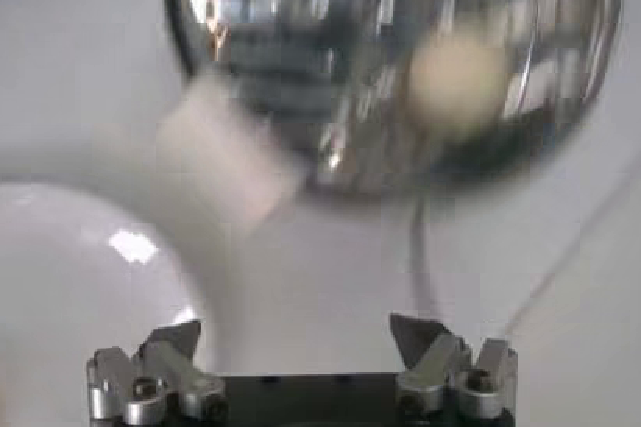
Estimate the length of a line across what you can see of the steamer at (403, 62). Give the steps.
Physical span ≈ 27.7 cm
Endpoints: (180, 62), (607, 62)
Apparent span = 607 − 180 = 427 px
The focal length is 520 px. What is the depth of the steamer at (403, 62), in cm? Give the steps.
Distance = focal length × physical span / apparent span = 520 × 27.7 / 427 = 33.7 cm
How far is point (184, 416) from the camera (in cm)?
14.5
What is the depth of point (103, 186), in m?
0.467
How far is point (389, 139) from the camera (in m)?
0.375
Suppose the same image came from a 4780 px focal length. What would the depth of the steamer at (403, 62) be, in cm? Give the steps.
Distance = focal length × physical span / apparent span = 4780 × 27.7 / 427 = 310.1 cm
